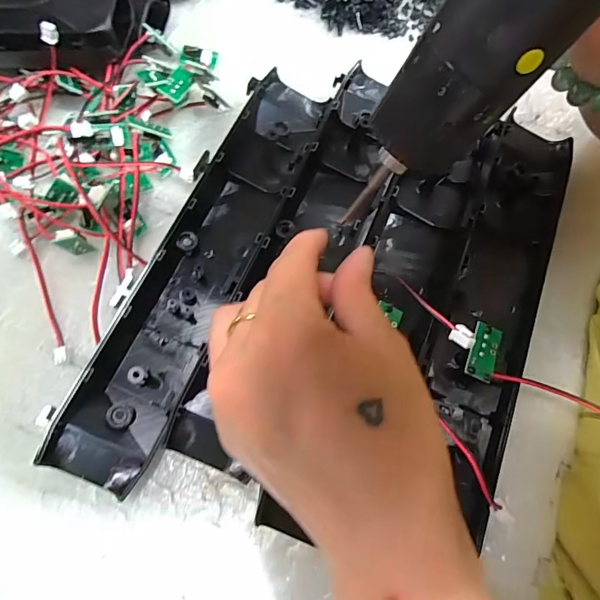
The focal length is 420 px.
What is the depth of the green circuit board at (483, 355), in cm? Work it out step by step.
Endpoints: (491, 326), (477, 379)
Actual size ≈ 2.9 cm
Apparent size = √((491 − 477)² + (379 − 326)²) = 55 px
Depth = focal length × actual size ÷ apparent size = 420 × 2.9 ÷ 55 = 22.1 cm
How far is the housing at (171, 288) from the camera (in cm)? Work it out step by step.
Endpoints: (306, 98), (81, 478)
Actual size ≈ 26.6 cm
Apparent size = √((306 − 81)² + (478 − 98)²) = 442 px
Depth = focal length × actual size ÷ apparent size = 420 × 26.6 ÷ 442 = 25.3 cm
